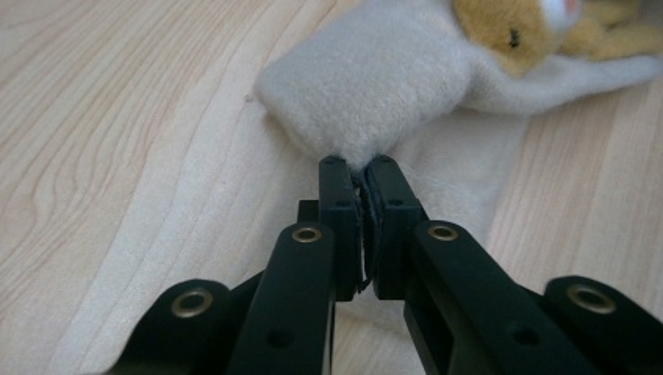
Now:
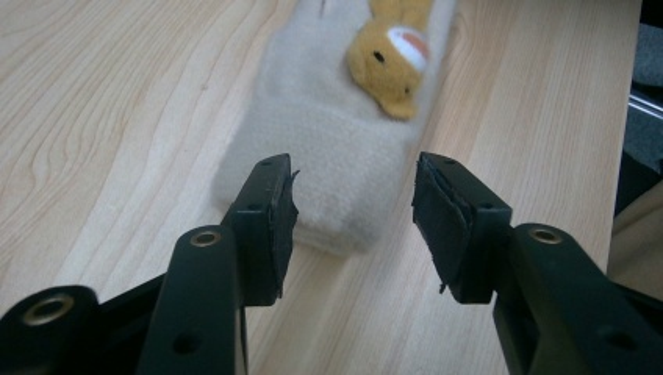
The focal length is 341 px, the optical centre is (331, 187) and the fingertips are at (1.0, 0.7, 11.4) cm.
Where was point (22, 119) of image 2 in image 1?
[26, 134]
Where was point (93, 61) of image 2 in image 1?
[113, 62]
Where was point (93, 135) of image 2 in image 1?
[109, 157]
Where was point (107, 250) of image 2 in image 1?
[122, 315]
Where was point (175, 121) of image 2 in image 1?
[212, 142]
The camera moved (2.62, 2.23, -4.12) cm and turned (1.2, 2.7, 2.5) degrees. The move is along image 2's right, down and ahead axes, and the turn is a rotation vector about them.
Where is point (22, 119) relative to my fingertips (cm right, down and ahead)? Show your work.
Match in image 1: (26, 134)
Lens distortion: small
With the camera's turn undone = (26, 134) rotated by (-1.2, -2.7, -2.5) degrees = (-5, 153)
Disparity in y = 153 - 119 = 34 px
Pixels from centre = 153 - 187 = -34 px
Depth = (focal length × move down - pixels from centre × move ahead) / disparity = (341 × 2.23 - (-34) × (-4.12)) / 34 = (760.43 - 140.08) / 34 = 620.35 / 34 = 18.2 cm
Right of the camera ≈ -16.7 cm
Down from the camera ≈ -3.7 cm
Offset = (right, down, depth) - fingertips = (-16.7, -3.7, 18.2) - (1.0, 0.7, 11.4) = (-17.7, -4.4, 6.8) cm
Between the fingers? no
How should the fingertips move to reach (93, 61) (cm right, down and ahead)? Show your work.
Match in image 1: (113, 62)
Lens distortion: small
With the camera's turn undone = (113, 62) rotated by (-1.2, -2.7, -2.5) degrees = (86, 76)
Disparity in y = 76 - 61 = 15 px
Pixels from centre = 76 - 187 = -111 px
Depth = (focal length × move down - pixels from centre × move ahead) / disparity = (341 × 2.23 - (-111) × (-4.12)) / 15 = (760.43 - 457.32) / 15 = 303.11 / 15 = 20.2 cm
Right of the camera ≈ -14.3 cm
Down from the camera ≈ -7.6 cm
Offset = (right, down, depth) - fingertips = (-14.3, -7.6, 20.2) - (1.0, 0.7, 11.4) = (-15.3, -8.3, 8.8) cm
Between the fingers? no
